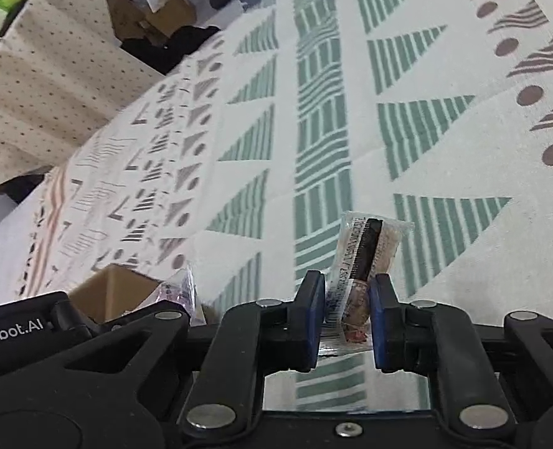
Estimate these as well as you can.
Relative to the camera, point 42,428 sits at a depth of 5.4 centimeters.
The distance from point 327,189 to point 42,428 is 28.7 centimeters.
The distance between the lens and point 499,241 is 22.1 centimeters.
The estimated distance from point 344,361 to point 99,236 is 42.6 centimeters.
In terms of distance to the camera, between point 327,189 and point 99,236 the larger belongs to point 99,236.
